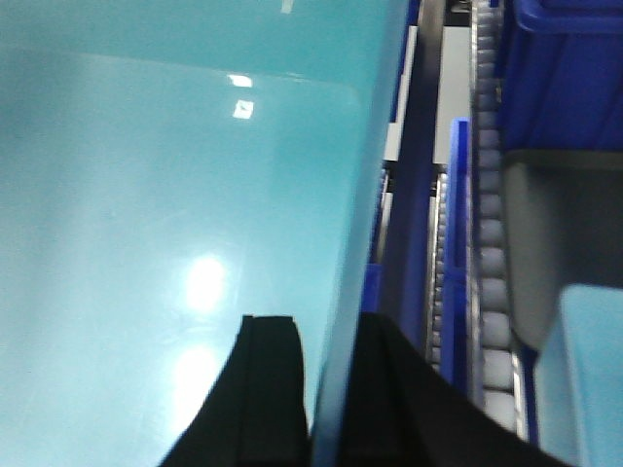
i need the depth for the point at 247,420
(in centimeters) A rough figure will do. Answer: 8 centimeters
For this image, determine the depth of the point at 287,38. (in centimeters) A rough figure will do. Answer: 23 centimeters
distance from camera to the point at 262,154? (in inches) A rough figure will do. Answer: 9 inches
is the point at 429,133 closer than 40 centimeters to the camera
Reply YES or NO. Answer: NO
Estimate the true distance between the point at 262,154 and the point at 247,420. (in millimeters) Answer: 152 millimeters
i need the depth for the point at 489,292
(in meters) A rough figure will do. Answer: 0.44 meters
